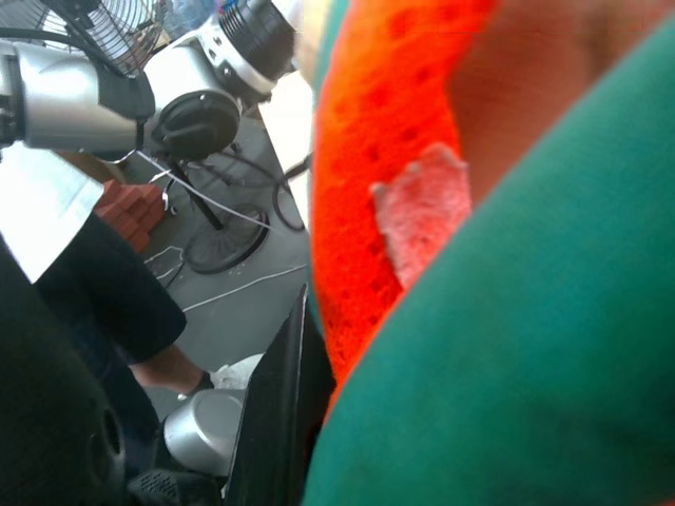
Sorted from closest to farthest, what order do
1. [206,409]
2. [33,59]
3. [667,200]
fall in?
[667,200] → [33,59] → [206,409]

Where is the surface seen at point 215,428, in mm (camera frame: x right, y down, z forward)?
(-108, 163, 383)

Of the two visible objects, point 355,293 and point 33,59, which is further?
point 33,59

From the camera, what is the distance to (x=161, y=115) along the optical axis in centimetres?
28.3

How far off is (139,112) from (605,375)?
0.999ft

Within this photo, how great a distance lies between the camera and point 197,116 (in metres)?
0.286

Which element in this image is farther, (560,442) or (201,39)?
(201,39)

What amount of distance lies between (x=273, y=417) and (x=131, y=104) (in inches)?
11.00

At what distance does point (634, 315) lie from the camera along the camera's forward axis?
4.5cm

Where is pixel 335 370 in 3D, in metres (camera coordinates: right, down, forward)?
(0.001, 0.018, 0.065)

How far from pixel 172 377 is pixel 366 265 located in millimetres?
999

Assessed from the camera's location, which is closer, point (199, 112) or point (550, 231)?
point (550, 231)

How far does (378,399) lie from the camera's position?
5.4cm

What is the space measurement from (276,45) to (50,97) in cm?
14.8

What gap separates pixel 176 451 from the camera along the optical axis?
0.364m

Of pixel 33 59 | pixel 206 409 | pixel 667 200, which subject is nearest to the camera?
pixel 667 200

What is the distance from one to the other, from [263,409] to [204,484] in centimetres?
33.9

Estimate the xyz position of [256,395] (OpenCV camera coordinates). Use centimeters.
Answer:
(-1.2, 2.4, 6.8)

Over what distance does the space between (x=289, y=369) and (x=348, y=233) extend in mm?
23

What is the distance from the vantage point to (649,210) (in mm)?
43

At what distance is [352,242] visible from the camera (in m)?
0.062

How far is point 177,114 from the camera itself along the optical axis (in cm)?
28.1

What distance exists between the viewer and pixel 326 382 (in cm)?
6.6
